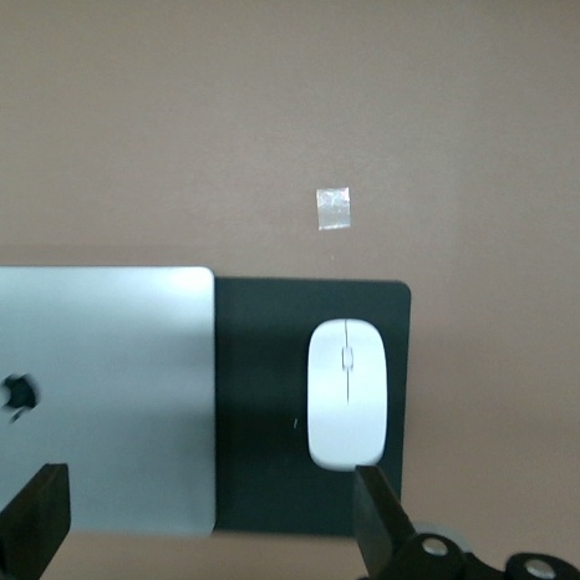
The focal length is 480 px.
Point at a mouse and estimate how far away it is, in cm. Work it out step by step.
Location: (347, 381)
Edges: (347, 319), (347, 469)
Apparent span = 469 - 319 = 150 px
Actual span ≈ 11.8 cm
Distance = focal length · actual span / apparent span = 480 · 11.8 / 150 = 37.8 cm
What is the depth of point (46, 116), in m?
0.373
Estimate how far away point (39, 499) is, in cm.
12.9
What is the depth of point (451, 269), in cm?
36.2
